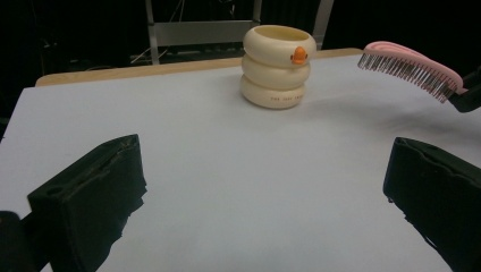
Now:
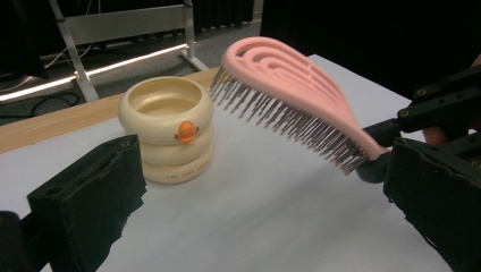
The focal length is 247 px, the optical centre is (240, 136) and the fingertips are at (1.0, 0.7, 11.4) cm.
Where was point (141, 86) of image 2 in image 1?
[259, 27]
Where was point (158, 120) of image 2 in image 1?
[279, 42]
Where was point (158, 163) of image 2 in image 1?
[267, 84]
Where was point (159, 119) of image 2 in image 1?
[280, 41]
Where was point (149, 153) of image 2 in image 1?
[262, 73]
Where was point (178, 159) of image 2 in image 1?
[285, 82]
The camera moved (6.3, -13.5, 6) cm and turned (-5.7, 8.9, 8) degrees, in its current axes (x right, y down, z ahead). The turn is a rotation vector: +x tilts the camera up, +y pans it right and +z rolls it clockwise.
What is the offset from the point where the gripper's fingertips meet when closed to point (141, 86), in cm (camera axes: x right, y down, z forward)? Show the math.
Same point in image 1: (259, 27)
Lens distortion: small
Corrected for the turn = (259, 27) rotated by (5.7, -8.9, -8) degrees = (203, -3)
Shift in y = -3 − 86 = -89 px
Pixels from centre = -3 − 136 = -139 px
Depth = (focal length × move down − pixels from centre × move ahead) ÷ shift = (247 × (-13.5) − (-139) × 6) ÷ (-89) = (-3334.5 − (-834)) ÷ (-89) = -2500.5 ÷ (-89) = 28.1 cm
Right of the camera = (x − centre x) × depth ÷ focal length = (141 − 240) × 28.1 ÷ 247 = -11.3 cm
Down from the camera = (y − centre y) × depth ÷ focal length = (86 − 136) × 28.1 ÷ 247 = -5.7 cm
Offset = (right, down, depth) − fingertips = (-11.3, -5.7, 28.1) − (1.0, 0.7, 11.4) = (-12.3, -6.4, 16.7) cm
Between the fingers? no
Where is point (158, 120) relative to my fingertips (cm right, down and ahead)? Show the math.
Same point in image 1: (279, 42)
Lens distortion: small
Corrected for the turn = (279, 42) rotated by (5.7, -8.9, -8) degrees = (226, 12)
Shift in y = 12 − 120 = -108 px
Pixels from centre = 12 − 136 = -124 px
Depth = (focal length × move down − pixels from centre × move ahead) ÷ shift = (247 × (-13.5) − (-124) × 6) ÷ (-108) = (-3334.5 − (-744)) ÷ (-108) = -2590.5 ÷ (-108) = 24.0 cm
Right of the camera = (x − centre x) × depth ÷ focal length = (158 − 240) × 24.0 ÷ 247 = -8.0 cm
Down from the camera = (y − centre y) × depth ÷ focal length = (120 − 136) × 24.0 ÷ 247 = -1.6 cm
Offset = (right, down, depth) − fingertips = (-8.0, -1.6, 24.0) − (1.0, 0.7, 11.4) = (-9.0, -2.3, 12.6) cm
Between the fingers? no
